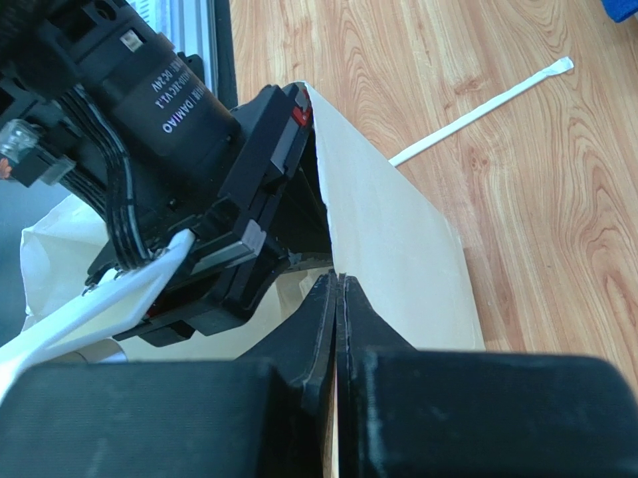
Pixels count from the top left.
(1) Estimate depth: the point at <574, 341>. Round it.
Solution: ~37 centimeters
(2) Compute the depth of the point at <247, 123> in camera coordinates. Round it.
Solution: ~15 centimeters
(3) Judging from the image, how far is the point at <209, 132> from the point at <520, 302>? Round it.
Solution: ~36 centimeters
